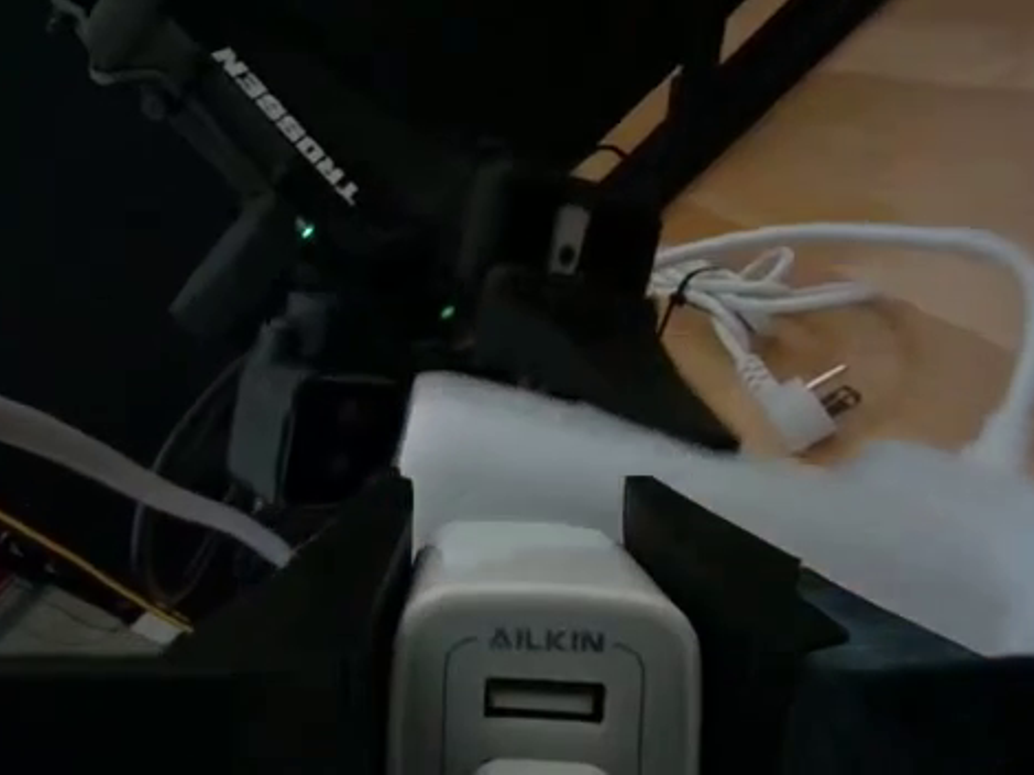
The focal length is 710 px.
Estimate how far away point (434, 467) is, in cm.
13.7
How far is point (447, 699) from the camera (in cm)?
6.8
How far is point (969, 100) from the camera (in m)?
0.403
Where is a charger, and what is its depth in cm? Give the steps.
Location: (546, 655)
Edge pixels: (394, 648), (698, 648)
Span in the image = 698 - 394 = 304 px
True span ~ 2.9 cm
Depth = focal length * true span / span in the image = 710 * 2.9 / 304 = 6.8 cm
